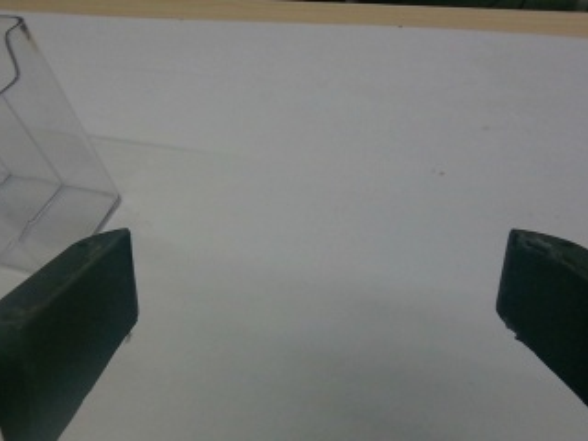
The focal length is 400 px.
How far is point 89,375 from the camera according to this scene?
70 millimetres

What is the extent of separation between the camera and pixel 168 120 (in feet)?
0.89

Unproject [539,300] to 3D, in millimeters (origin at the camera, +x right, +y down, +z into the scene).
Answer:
(48, 16, 79)

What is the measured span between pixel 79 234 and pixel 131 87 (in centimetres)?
14.9

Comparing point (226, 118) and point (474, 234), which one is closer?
point (474, 234)

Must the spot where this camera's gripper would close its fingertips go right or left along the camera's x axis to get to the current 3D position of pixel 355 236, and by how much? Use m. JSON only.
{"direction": "right", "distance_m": 0.026}

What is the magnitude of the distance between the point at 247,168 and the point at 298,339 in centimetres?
10.9

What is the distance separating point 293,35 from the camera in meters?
0.33

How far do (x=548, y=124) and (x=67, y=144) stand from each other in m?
0.27

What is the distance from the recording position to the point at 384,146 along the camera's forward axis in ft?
0.79

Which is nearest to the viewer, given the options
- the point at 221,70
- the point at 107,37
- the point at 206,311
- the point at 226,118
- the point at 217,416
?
the point at 217,416

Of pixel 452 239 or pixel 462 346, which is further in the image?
pixel 452 239

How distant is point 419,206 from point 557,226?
0.210ft

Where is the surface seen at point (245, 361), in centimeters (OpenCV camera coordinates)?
(-2.0, 5.7, 16.2)

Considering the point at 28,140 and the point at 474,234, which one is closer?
the point at 28,140

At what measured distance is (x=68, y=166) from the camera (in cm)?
18.4

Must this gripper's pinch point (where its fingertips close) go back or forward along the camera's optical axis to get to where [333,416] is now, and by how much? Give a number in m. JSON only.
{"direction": "forward", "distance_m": 0.035}

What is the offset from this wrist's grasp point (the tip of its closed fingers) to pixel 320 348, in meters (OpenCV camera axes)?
(0.006, 0.046, 0.052)

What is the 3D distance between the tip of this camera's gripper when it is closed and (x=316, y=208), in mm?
101

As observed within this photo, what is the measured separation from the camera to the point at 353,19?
1.266ft

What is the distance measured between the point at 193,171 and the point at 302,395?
142mm

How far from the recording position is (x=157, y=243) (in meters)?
0.20

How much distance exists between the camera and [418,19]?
37.3 cm

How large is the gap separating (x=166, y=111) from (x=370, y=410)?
23.0 cm

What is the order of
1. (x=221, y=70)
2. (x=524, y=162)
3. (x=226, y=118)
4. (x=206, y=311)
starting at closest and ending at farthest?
1. (x=206, y=311)
2. (x=524, y=162)
3. (x=226, y=118)
4. (x=221, y=70)

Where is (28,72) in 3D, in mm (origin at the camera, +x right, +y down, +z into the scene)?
(-104, -58, 151)

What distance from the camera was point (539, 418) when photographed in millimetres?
144
